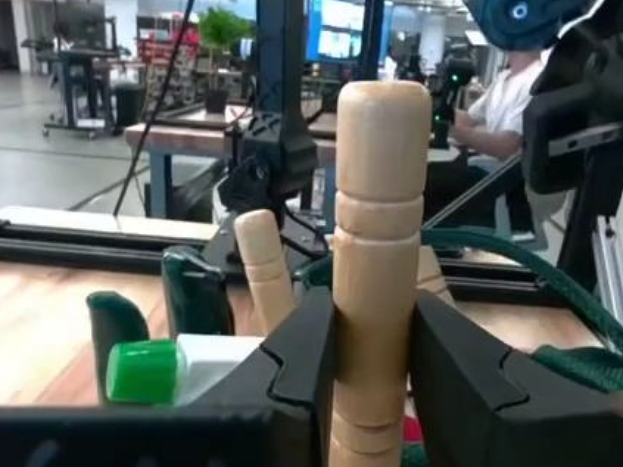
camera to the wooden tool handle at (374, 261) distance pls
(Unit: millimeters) Roughly 91 millimeters from the viewpoint.
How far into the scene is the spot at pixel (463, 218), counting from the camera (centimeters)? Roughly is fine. That's 52 centimeters.
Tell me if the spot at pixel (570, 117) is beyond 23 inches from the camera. No
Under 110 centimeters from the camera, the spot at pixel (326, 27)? No
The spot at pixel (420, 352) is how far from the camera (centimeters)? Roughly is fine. Roughly 9 centimeters from the viewpoint.
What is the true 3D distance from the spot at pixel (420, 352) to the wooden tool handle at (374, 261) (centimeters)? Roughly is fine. 2 centimeters
